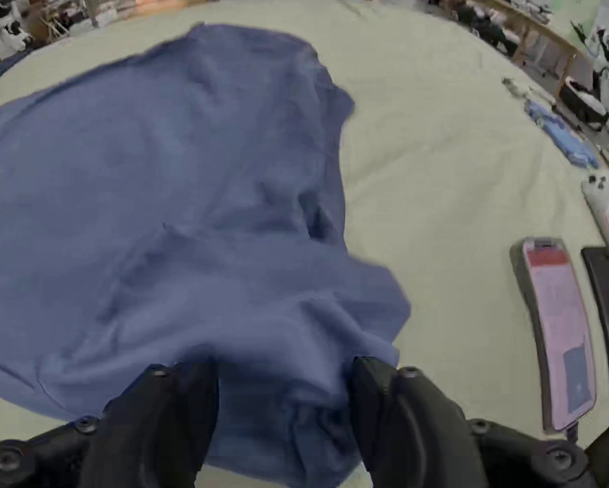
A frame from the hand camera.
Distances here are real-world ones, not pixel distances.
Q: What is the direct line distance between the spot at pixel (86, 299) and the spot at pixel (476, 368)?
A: Around 10.2 in.
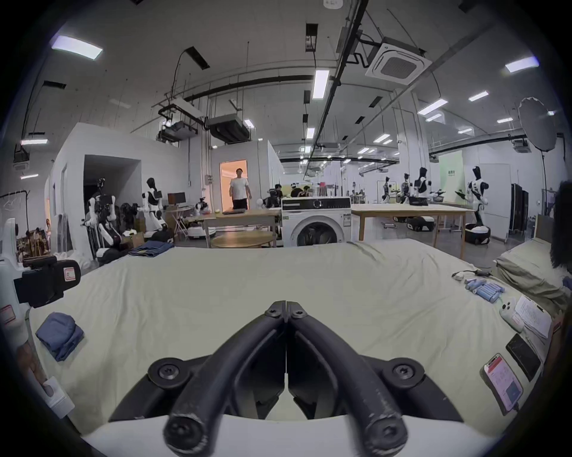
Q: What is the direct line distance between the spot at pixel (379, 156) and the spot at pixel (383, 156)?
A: Around 8.1 in.
